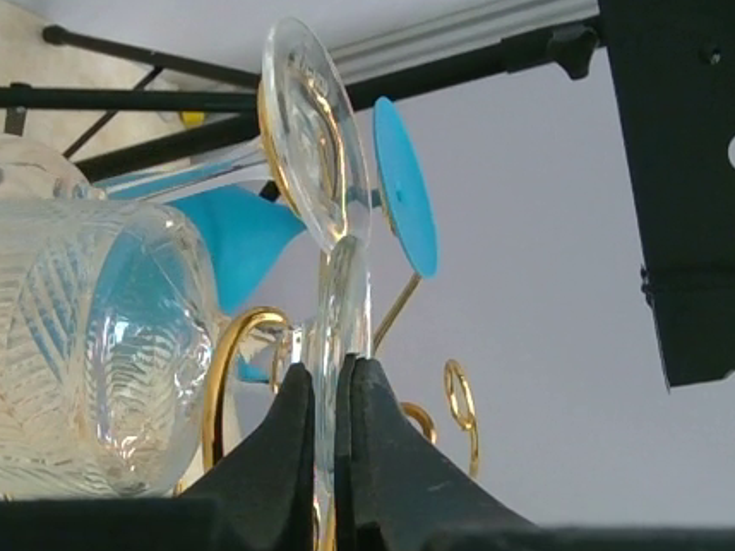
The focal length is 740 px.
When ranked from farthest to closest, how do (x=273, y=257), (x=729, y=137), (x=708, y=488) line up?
(x=708, y=488), (x=729, y=137), (x=273, y=257)

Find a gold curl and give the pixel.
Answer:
(221, 363)

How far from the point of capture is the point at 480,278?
0.876m

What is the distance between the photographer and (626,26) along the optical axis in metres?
0.387

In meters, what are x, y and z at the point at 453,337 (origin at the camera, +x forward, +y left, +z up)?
(0.884, -0.100, -0.074)

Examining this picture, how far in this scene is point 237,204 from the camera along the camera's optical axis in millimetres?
318

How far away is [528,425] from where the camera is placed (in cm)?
85.9

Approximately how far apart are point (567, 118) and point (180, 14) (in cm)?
43.8

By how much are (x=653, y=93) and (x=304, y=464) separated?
0.355m

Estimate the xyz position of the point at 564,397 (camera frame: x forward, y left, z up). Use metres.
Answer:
(0.849, -0.223, -0.139)

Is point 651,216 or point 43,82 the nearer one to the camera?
point 651,216

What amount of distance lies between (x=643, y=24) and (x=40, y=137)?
0.485 m

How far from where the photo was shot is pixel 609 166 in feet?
2.750

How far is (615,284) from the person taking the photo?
0.836 meters

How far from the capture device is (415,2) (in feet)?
2.659

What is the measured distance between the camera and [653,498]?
822mm

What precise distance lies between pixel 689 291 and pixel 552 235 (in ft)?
1.529

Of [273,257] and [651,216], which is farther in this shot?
[651,216]
